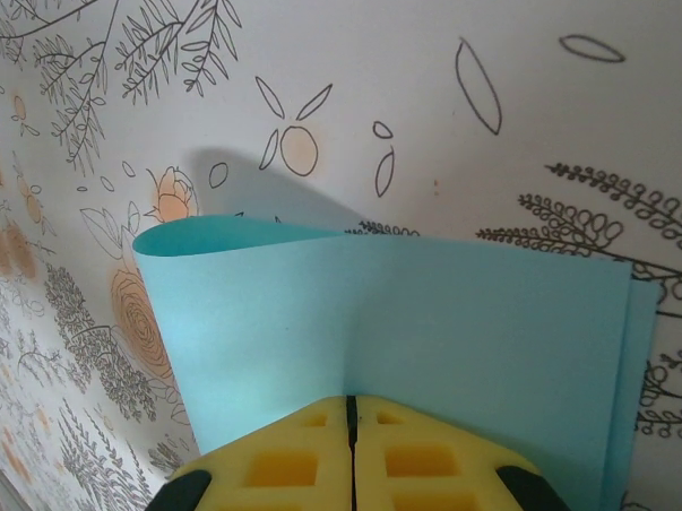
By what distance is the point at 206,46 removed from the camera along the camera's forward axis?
8.8cm

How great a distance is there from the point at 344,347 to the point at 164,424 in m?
0.112

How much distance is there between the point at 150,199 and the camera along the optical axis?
0.392 ft

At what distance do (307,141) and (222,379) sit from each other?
6.2cm

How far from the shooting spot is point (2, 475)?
52.5 centimetres

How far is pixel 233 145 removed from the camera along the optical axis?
0.302ft

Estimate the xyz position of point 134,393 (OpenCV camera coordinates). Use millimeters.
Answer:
(-81, 54, 174)

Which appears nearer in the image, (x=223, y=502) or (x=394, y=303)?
(x=223, y=502)

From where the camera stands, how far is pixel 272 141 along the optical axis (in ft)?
0.279

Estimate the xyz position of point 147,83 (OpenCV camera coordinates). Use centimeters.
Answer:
(-4.6, -4.1, 10.4)

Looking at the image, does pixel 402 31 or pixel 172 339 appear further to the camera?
pixel 172 339

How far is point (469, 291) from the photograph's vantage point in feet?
0.224

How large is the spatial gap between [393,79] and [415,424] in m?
0.057

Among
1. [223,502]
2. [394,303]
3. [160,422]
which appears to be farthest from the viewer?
[160,422]

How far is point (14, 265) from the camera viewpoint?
222mm

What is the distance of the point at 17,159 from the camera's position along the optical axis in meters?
0.172
